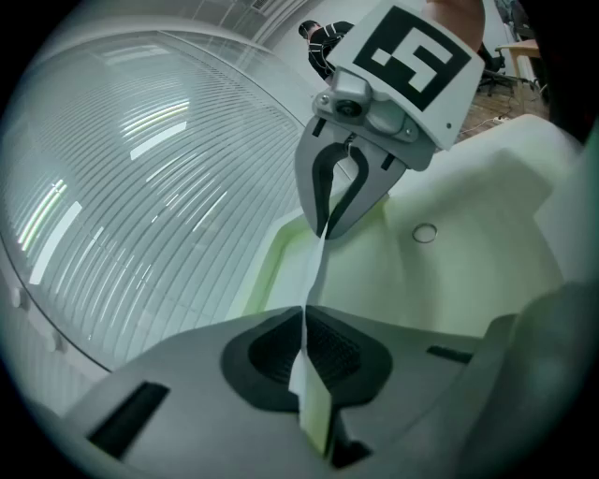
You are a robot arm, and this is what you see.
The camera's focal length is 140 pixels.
What's the depth to point (237, 146)? Answer in a sentence. Answer: I'd estimate 0.328 m.
Is the camera closer to point (267, 135) than to point (225, 252)? (yes/no) Answer: No.
Please report how much more distance separates the camera from point (341, 282) than from point (382, 273). Tell me briefly. Answer: by 0.023 m
Which is the far one, point (386, 117) or point (388, 284)? Tell me briefly. Answer: Looks like point (388, 284).
How far is point (225, 252) from point (386, 117)? Tell me briefly. Answer: Roughly 0.294 m in a straight line.
